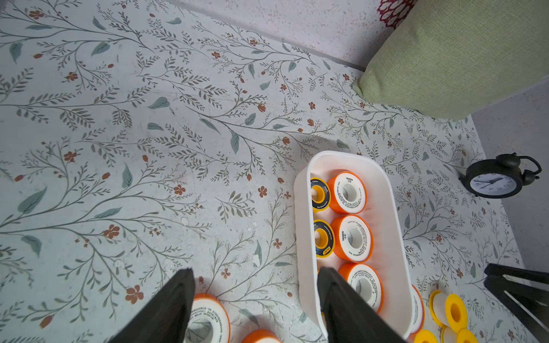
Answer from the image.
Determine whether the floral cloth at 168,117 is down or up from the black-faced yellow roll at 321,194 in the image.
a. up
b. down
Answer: a
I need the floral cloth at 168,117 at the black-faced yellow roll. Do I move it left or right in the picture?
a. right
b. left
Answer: a
